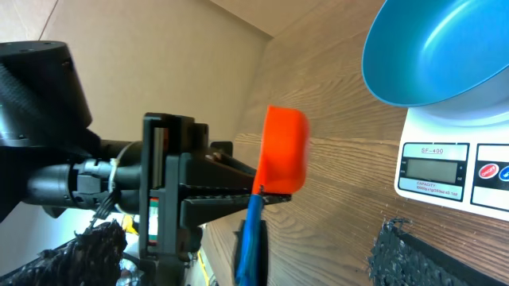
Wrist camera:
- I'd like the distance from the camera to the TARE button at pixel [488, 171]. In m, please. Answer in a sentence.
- In this image, the depth of the TARE button at pixel [488, 171] is roughly 0.224 m.
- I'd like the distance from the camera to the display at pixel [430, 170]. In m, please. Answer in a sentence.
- In this image, the depth of the display at pixel [430, 170] is roughly 0.269 m.
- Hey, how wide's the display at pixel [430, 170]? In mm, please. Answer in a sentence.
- From the image, the width of the display at pixel [430, 170] is estimated at 20 mm.
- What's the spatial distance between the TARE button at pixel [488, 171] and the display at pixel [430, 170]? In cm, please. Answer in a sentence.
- The straight-line distance between the TARE button at pixel [488, 171] and the display at pixel [430, 170] is 4.9 cm.
